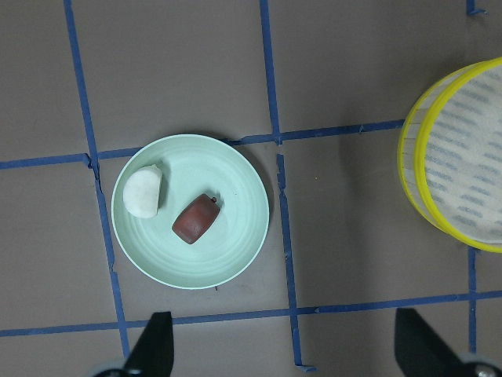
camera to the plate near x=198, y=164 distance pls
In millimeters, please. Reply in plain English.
The plate near x=198, y=164 appears at a camera distance of 479 mm.

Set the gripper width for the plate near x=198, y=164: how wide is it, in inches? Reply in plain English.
Width-wise, the plate near x=198, y=164 comes in at 8.0 in.

